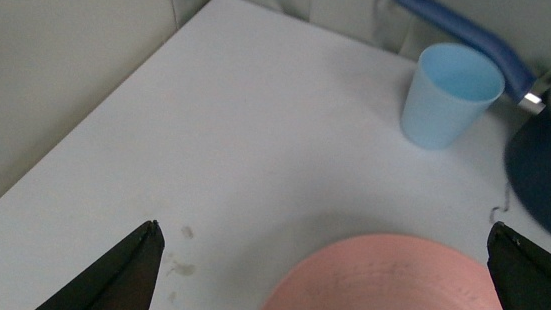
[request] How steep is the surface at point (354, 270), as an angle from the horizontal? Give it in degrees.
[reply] 37
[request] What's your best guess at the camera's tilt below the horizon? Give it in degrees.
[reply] 54
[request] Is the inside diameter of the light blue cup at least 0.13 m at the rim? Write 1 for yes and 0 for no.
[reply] 0
